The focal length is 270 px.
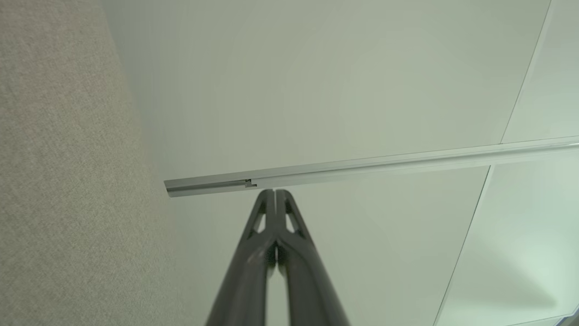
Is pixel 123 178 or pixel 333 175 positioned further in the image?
pixel 333 175

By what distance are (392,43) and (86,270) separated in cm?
71.5

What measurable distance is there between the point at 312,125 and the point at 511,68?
0.545 meters

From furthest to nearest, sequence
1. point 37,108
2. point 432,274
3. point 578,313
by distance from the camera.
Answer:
point 578,313
point 432,274
point 37,108

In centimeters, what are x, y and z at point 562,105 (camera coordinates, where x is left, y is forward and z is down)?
(-80.7, 78.1, -17.2)

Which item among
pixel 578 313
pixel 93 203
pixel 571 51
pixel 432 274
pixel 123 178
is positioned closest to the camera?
pixel 93 203

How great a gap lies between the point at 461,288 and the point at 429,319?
24.6 cm

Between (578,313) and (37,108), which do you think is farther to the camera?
(578,313)

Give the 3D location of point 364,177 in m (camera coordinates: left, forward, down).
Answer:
(-0.238, 0.843, 0.047)

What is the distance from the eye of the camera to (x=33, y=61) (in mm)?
189

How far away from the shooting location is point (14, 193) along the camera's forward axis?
15.7 cm

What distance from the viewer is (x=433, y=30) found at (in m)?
0.652

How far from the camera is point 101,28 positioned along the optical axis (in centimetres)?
30.9

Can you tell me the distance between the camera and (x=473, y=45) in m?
0.677

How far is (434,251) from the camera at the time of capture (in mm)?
1033

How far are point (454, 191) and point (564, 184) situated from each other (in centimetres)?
42.9

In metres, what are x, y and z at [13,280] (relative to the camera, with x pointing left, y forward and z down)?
(0.167, 0.146, 0.071)

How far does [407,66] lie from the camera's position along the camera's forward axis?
2.251 feet

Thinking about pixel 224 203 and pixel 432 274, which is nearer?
pixel 224 203

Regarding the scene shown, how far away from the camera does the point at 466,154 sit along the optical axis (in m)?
0.835

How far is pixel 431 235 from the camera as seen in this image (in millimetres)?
991

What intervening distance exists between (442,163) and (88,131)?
899mm

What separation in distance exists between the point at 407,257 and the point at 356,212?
1.120ft
